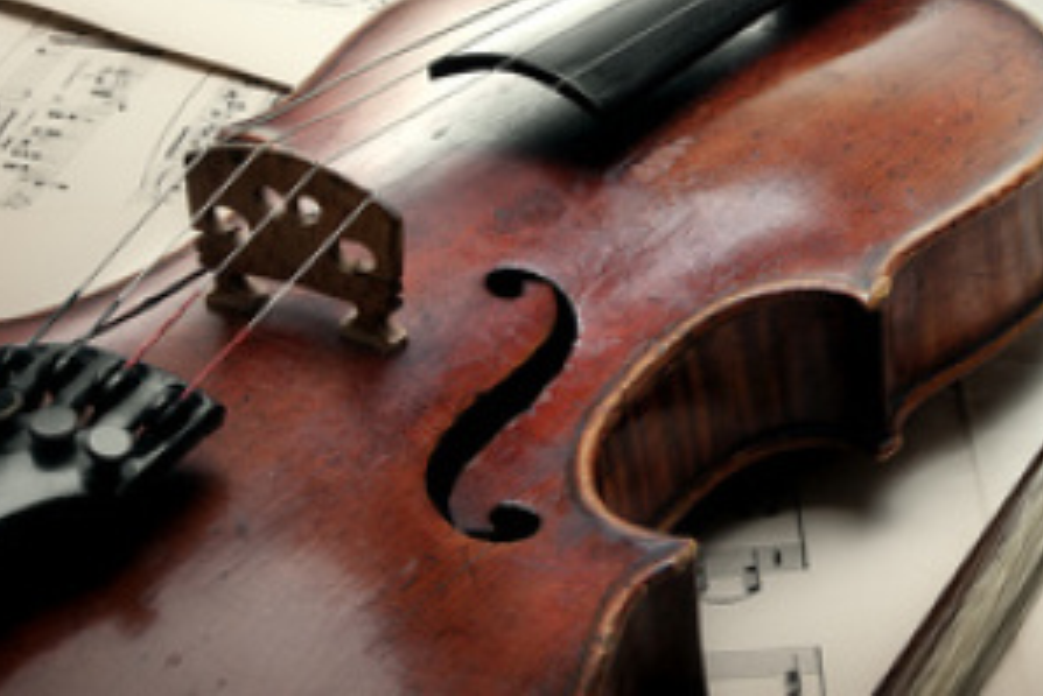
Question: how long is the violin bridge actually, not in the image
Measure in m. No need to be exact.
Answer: 0.04 m

